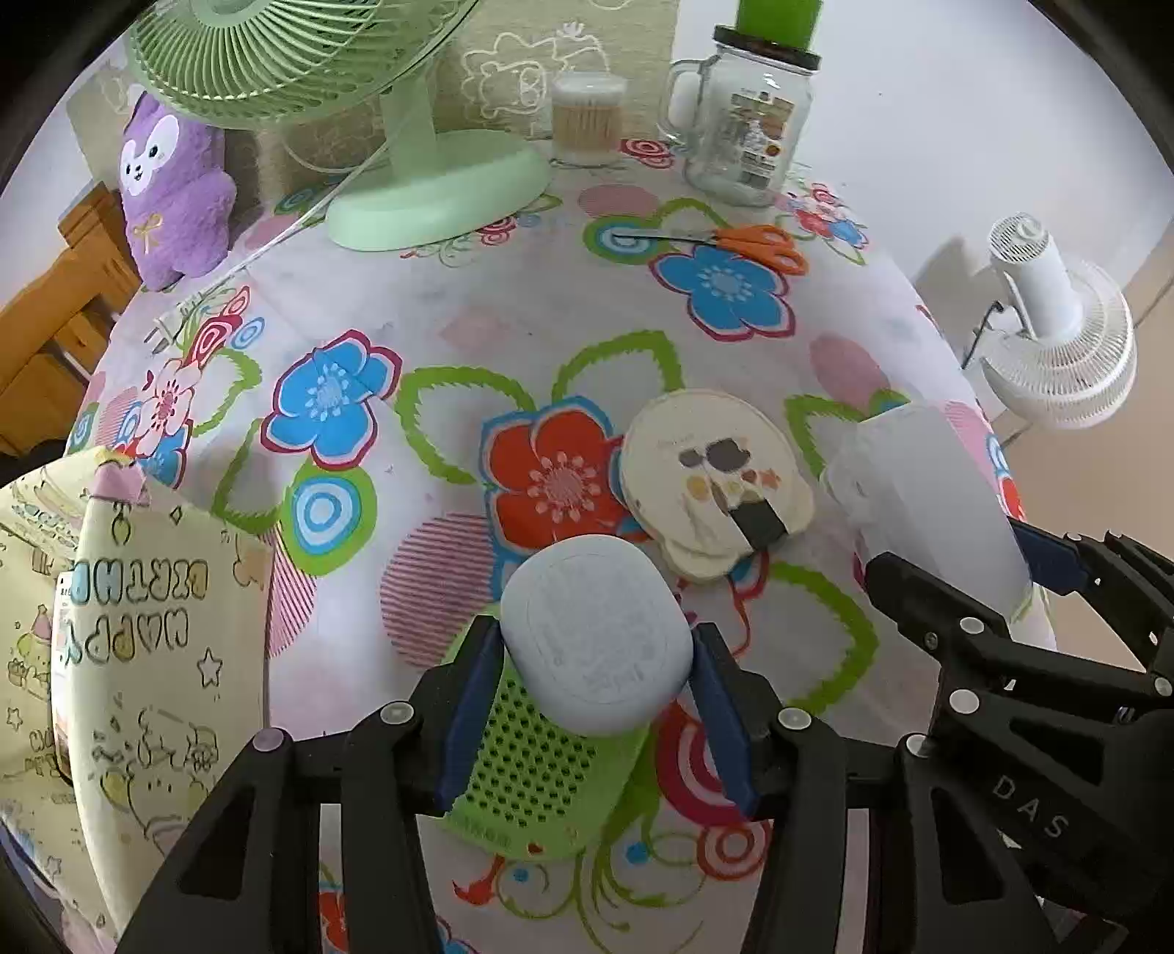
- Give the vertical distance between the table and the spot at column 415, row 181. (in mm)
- 23 millimeters
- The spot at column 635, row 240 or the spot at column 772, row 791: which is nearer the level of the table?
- The spot at column 635, row 240
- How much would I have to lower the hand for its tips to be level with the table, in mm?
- 24 millimeters
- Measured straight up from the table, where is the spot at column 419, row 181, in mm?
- 22 millimeters
